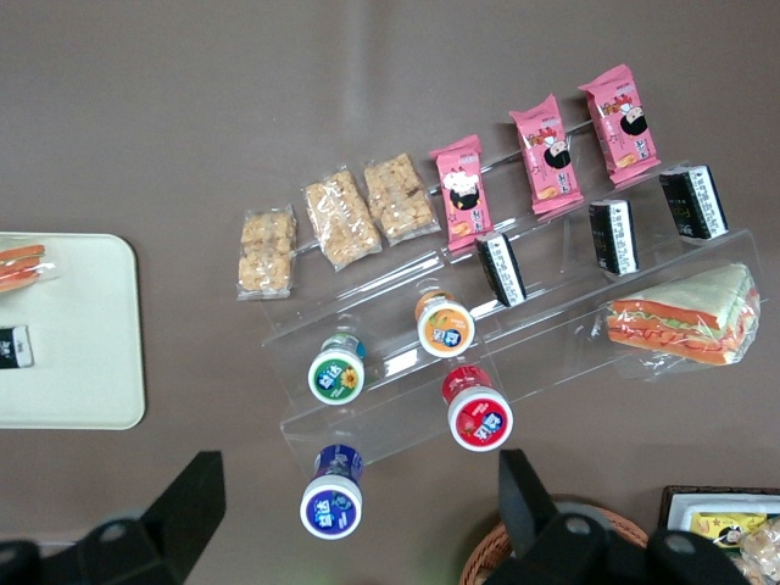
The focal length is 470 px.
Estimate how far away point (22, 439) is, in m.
0.648
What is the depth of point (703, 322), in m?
0.380
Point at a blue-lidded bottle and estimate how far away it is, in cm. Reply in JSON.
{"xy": [332, 502], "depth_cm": 41.4}
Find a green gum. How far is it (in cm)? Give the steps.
Pixel: (336, 371)
Edge pixels: (310, 369), (363, 369)
Span in pixels = 363 − 310 = 53 px
True span ≈ 5.3 cm
Depth = focal length × true span / span in pixels = 470 × 5.3 / 53 = 47.0 cm
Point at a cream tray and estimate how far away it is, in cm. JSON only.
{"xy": [72, 366], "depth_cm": 63.0}
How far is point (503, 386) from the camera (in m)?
0.618
